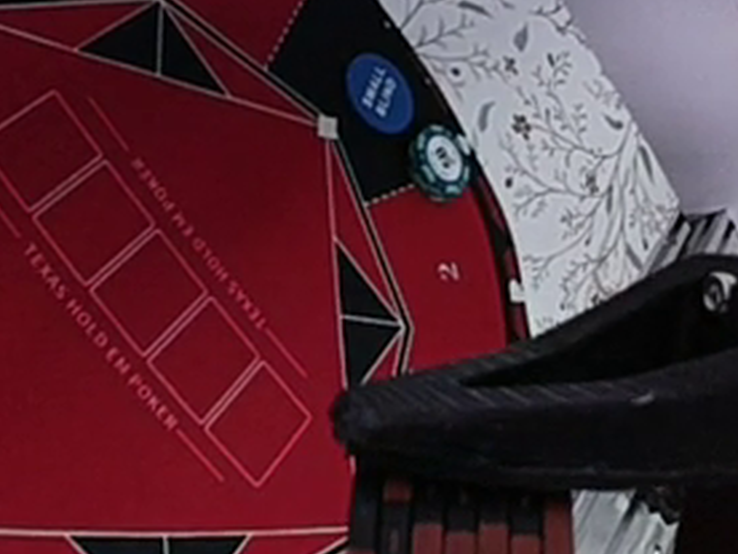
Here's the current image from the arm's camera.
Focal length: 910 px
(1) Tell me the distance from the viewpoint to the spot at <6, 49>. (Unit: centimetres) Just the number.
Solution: 35.5
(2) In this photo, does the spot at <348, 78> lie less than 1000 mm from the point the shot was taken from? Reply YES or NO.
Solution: YES.
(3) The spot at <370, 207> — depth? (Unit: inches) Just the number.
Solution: 18.8
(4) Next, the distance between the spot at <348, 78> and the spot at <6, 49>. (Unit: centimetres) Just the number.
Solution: 19.4
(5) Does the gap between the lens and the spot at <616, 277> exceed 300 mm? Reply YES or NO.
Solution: YES.
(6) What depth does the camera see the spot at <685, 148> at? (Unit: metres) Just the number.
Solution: 0.752
